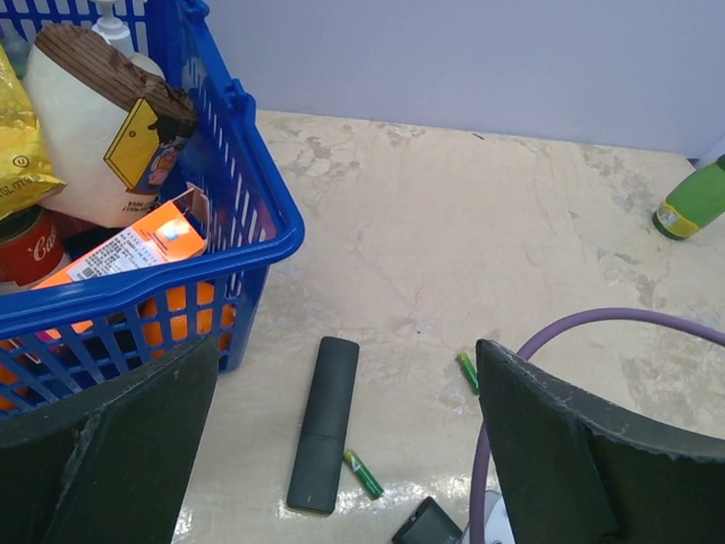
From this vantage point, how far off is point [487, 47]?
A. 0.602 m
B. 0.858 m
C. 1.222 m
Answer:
A. 0.602 m
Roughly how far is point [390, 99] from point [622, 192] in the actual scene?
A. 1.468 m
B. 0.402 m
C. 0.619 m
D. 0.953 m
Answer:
B. 0.402 m
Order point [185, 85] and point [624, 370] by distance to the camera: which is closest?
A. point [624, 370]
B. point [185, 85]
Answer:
B. point [185, 85]
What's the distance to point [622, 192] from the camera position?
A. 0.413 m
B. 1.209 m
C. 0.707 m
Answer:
C. 0.707 m
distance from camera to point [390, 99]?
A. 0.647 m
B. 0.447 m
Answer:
A. 0.647 m
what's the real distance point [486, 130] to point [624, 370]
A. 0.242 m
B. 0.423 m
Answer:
B. 0.423 m
